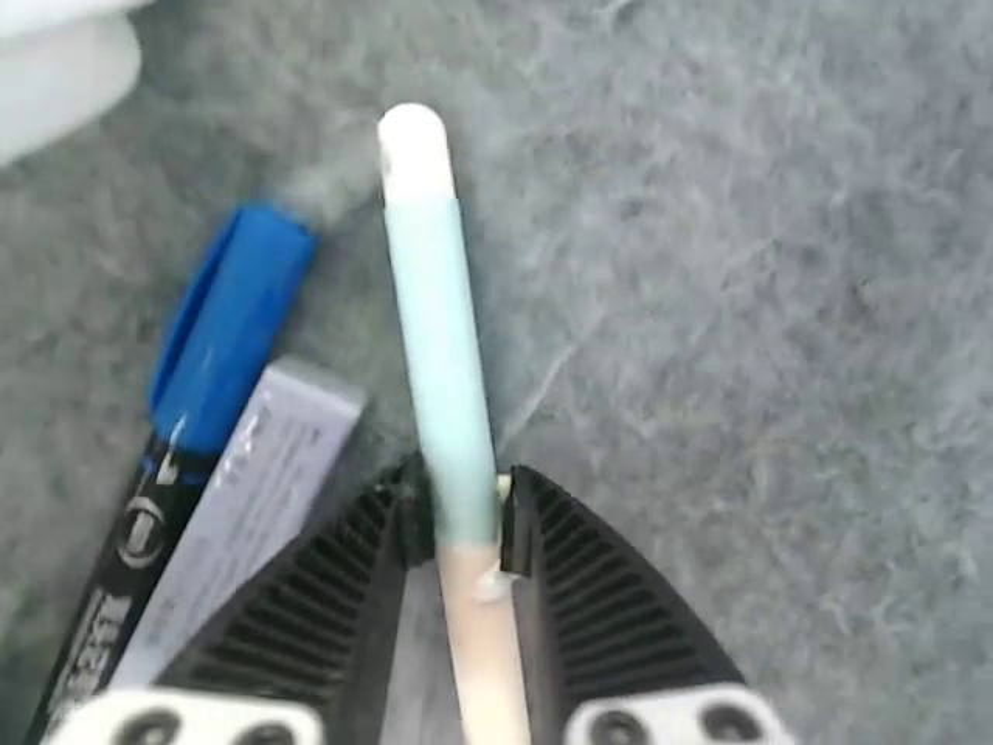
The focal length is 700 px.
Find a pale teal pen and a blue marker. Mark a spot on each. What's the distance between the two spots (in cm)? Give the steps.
Pale teal pen: at (419, 185), depth ≈ 10.6 cm
Blue marker: at (239, 298), depth ≈ 10.7 cm
Difference in the image plane ≈ 3.2 cm
Depth difference = 10.7 - 10.6 = 0.1 cm
Straight-line distance = sqrt(difference in the image plane^2 + depth difference^2) = sqrt(3.2^2 + 0.1^2) = 3.2 cm
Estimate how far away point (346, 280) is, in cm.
11.9
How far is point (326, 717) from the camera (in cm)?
7.6
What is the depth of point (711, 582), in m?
0.132
